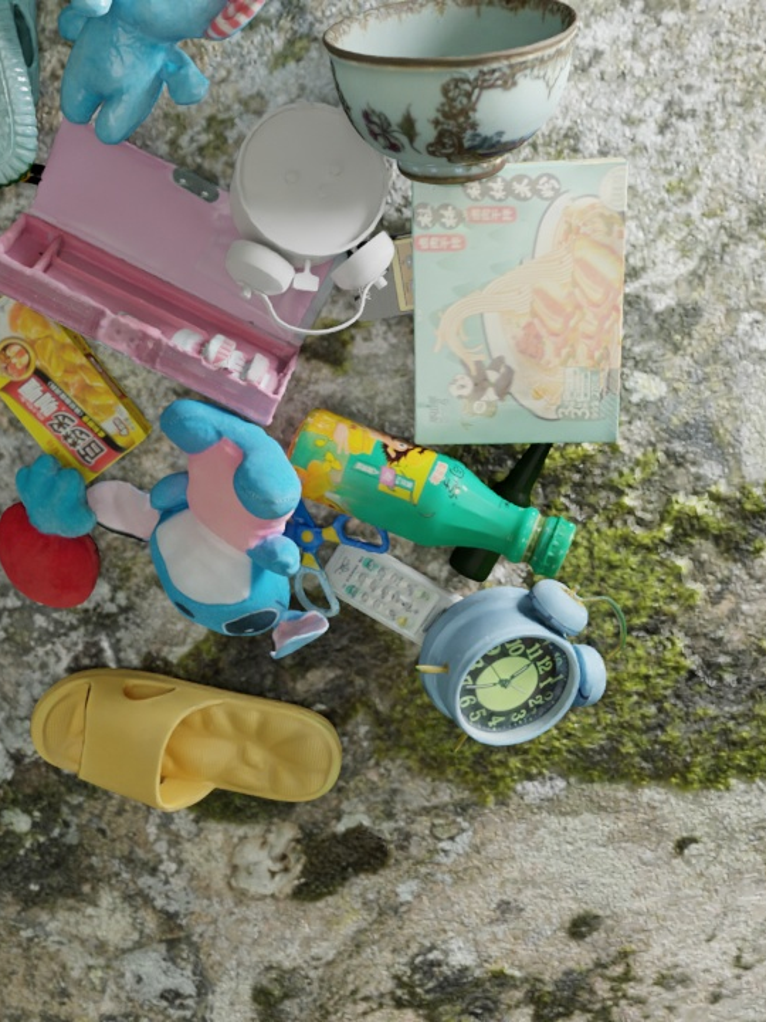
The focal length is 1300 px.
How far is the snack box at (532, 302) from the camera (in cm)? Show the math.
Opposite edges: (518, 162), (518, 443)
Actual span across the view: about 19.7 cm
Apparent span = 443 - 162 = 281 px
Depth = focal length * actual span / apparent span = 1300 * 19.7 / 281 = 91.1 cm
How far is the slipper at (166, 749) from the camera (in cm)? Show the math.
Opposite edges: (31, 716), (335, 783)
Actual span across the view: about 25.4 cm
Apparent span = sqrt((335 - 31)^2 + (783 - 716)^2) = 311 px
Depth = focal length * actual span / apparent span = 1300 * 25.4 / 311 = 106.2 cm
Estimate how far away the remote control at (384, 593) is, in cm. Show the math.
Opposite edges: (330, 556), (435, 618)
Actual span across the view: about 9.6 cm
Apparent span = sqrt((435 - 330)^2 + (618 - 556)^2) = 122 px
Depth = focal length * actual span / apparent span = 1300 * 9.6 / 122 = 102.3 cm
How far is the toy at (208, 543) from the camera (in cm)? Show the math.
Opposite edges: (104, 481), (282, 658)
Actual span across the view: about 18.6 cm
Apparent span = sqrt((282 - 104)^2 + (658 - 481)^2) = 251 px
Depth = focal length * actual span / apparent span = 1300 * 18.6 / 251 = 96.3 cm
